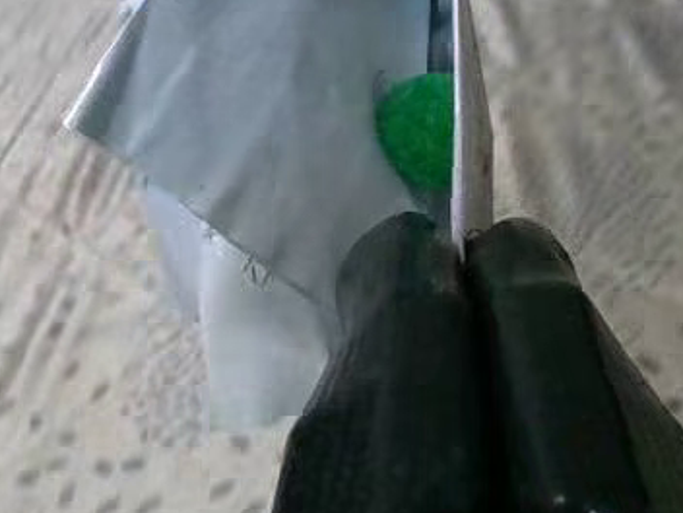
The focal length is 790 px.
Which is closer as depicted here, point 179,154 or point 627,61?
point 179,154

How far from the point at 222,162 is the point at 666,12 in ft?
1.282

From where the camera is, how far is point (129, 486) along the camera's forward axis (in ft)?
0.881

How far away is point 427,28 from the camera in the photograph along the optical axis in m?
0.135

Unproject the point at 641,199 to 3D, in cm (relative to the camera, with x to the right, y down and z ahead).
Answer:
(12.3, -2.3, 31.3)

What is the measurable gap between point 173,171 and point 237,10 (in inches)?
1.03

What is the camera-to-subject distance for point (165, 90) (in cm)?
11.5

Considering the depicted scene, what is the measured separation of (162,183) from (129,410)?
0.648 feet

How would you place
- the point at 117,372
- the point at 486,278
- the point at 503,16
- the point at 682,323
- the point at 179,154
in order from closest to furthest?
the point at 486,278
the point at 179,154
the point at 682,323
the point at 117,372
the point at 503,16

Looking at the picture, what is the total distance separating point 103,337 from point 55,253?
76 millimetres

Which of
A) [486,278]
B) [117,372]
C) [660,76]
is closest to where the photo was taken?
[486,278]

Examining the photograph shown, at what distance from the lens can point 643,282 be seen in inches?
10.99

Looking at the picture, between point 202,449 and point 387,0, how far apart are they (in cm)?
18.7

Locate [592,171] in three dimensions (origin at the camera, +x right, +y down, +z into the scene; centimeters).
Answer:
(10.9, -3.7, 33.3)

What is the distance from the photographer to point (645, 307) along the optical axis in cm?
27.1

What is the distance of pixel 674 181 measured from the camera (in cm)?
31.7

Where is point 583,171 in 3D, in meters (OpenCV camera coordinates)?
(0.105, -0.037, 0.335)

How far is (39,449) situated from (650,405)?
10.57 inches

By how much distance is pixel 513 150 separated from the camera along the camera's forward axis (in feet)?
1.176

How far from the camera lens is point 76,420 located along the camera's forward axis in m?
0.298

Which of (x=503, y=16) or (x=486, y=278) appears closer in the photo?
(x=486, y=278)

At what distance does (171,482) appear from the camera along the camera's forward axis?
0.870ft

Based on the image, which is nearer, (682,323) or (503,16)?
(682,323)
